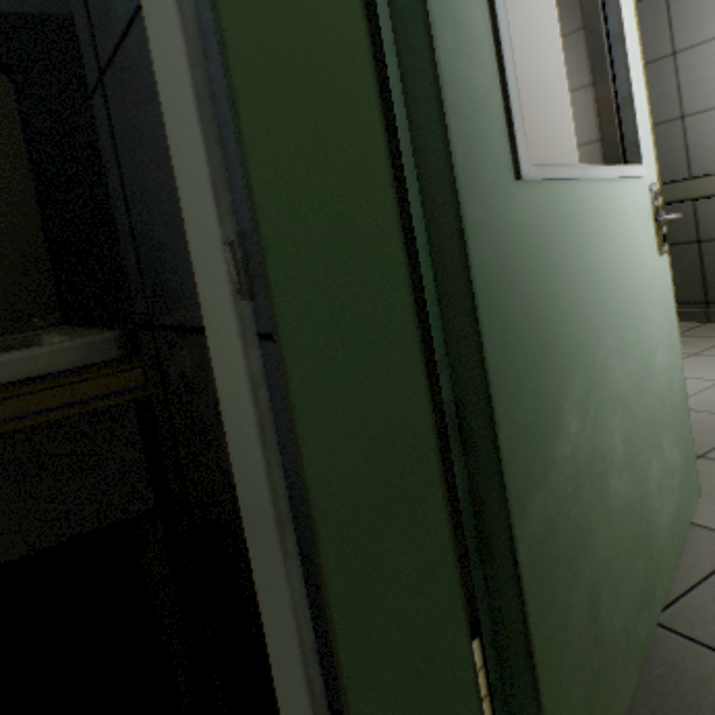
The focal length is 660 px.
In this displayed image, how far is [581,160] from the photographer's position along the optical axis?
5.69 metres

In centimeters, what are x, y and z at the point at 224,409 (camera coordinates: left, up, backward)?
(18, -7, -96)

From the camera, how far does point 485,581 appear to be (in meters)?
1.03

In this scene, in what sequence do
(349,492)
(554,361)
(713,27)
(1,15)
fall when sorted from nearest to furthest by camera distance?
(349,492) → (554,361) → (1,15) → (713,27)

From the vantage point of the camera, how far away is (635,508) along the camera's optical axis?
1.52 metres

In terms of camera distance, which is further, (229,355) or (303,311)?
(229,355)

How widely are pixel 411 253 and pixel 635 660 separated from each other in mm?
1071

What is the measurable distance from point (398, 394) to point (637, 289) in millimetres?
1085

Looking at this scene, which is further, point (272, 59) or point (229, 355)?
point (229, 355)

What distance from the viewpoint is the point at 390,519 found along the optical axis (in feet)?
2.91

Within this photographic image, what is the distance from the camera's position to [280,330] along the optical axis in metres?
0.80

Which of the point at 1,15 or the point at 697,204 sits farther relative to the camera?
the point at 697,204

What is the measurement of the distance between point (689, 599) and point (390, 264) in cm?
140

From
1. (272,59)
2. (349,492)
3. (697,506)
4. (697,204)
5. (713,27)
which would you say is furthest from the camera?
(697,204)

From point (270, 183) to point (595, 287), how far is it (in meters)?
0.87

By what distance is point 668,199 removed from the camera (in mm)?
4985

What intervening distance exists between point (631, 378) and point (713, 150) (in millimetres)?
3959

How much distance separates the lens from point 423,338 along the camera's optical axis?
3.13ft

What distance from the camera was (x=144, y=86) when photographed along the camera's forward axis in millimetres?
1043

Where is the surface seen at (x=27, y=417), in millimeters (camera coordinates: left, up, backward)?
(367, -62, -804)

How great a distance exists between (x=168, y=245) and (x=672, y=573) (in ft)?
5.03

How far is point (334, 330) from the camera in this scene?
2.73ft

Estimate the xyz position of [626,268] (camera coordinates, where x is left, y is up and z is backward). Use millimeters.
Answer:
(-691, 231, -1617)
